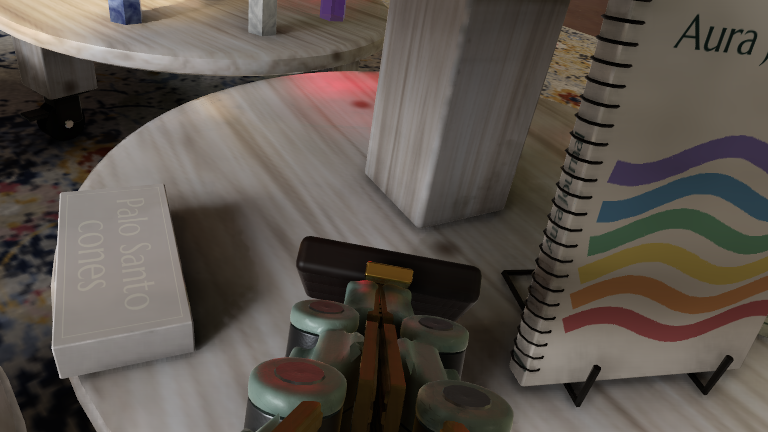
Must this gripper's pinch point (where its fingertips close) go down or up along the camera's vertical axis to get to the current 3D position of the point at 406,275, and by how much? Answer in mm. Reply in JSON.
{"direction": "up", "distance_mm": 22}

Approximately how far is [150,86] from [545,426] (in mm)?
881

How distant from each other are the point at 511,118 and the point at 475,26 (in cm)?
8.2

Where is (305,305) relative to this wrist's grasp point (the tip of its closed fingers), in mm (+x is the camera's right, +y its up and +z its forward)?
(-20, 17, -28)

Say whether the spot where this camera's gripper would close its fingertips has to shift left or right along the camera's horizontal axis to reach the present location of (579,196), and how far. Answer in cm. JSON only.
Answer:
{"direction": "right", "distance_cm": 8.8}

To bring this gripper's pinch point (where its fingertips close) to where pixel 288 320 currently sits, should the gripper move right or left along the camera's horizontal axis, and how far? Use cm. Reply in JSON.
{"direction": "left", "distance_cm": 4.9}

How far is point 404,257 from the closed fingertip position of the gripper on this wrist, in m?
0.040

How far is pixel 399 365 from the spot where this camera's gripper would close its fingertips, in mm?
62

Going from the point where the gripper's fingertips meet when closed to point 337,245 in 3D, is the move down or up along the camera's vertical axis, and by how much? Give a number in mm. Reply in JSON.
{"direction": "up", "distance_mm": 33}

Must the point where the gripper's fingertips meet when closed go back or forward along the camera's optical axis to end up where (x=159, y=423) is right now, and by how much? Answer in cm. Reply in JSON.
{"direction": "forward", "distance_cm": 5.0}

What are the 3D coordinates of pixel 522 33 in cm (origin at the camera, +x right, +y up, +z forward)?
(8.6, 11.3, 34.1)

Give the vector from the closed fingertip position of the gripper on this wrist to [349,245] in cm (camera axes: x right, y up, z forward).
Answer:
(-1.0, 3.3, 2.6)

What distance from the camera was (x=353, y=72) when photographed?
644 mm

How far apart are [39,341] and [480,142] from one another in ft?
1.351

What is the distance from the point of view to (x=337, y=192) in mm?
424

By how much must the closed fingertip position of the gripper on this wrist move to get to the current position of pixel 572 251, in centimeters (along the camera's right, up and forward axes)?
(8.9, 2.8, 5.5)

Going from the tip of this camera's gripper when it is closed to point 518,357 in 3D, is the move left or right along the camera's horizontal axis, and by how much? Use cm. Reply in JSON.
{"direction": "right", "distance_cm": 7.4}

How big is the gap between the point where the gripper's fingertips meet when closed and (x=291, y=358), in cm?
7.2

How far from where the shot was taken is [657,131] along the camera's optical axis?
0.231 metres

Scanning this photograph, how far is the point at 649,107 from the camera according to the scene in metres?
0.224
